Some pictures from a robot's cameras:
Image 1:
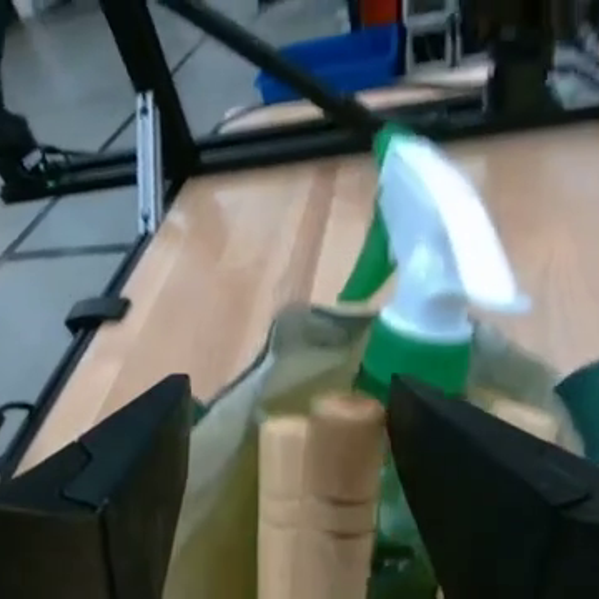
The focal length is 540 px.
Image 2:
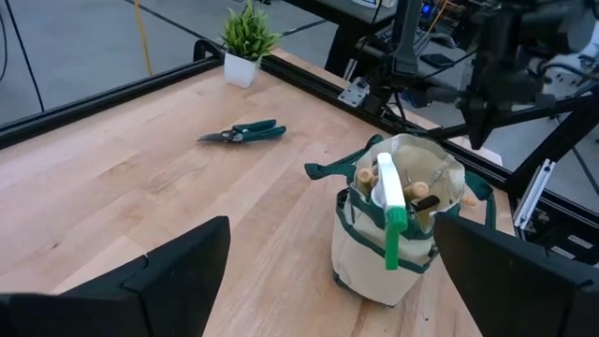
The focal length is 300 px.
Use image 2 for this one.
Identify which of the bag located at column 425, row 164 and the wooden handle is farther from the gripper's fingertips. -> the bag
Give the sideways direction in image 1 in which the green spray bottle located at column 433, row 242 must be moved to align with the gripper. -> left
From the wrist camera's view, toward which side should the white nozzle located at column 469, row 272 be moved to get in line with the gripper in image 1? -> left
